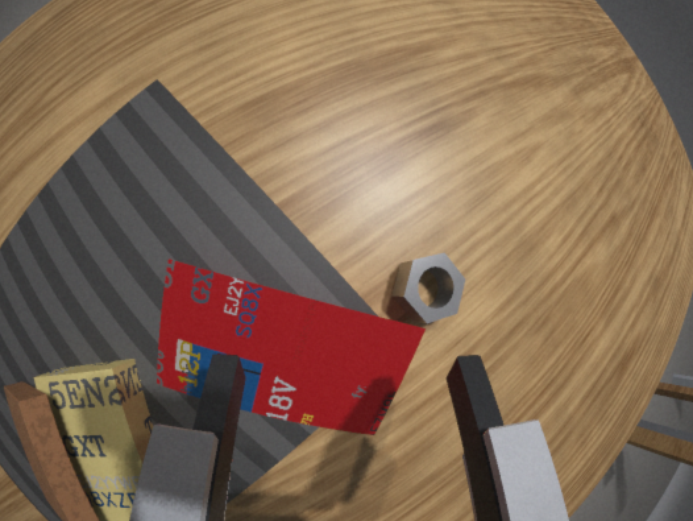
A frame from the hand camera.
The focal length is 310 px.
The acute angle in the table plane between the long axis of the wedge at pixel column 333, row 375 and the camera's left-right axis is 15 deg.
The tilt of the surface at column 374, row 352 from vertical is 70 deg.
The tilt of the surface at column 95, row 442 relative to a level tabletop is 0 deg.
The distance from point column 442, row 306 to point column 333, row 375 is 64 millimetres.
